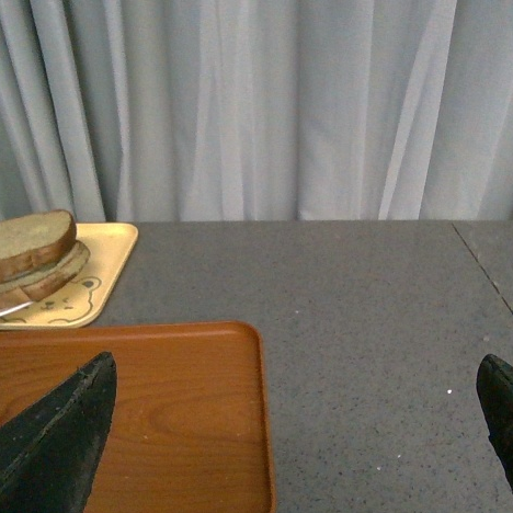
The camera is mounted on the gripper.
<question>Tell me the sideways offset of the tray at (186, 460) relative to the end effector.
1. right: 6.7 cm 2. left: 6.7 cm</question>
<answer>2. left: 6.7 cm</answer>
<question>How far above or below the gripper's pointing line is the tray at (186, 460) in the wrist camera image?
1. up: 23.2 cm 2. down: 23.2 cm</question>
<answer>2. down: 23.2 cm</answer>
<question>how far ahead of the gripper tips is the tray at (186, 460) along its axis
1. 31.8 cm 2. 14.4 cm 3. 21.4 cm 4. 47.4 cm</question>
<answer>2. 14.4 cm</answer>
